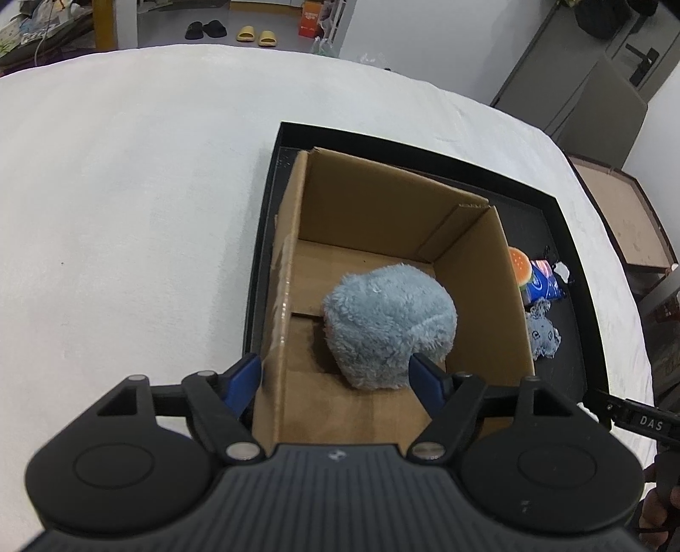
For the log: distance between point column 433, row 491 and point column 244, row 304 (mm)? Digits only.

209

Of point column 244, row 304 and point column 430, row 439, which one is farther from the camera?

point column 244, row 304

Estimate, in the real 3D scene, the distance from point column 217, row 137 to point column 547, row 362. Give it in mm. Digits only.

450

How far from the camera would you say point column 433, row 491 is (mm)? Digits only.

47

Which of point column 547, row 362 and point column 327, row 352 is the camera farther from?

point column 547, row 362

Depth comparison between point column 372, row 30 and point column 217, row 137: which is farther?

point column 372, row 30

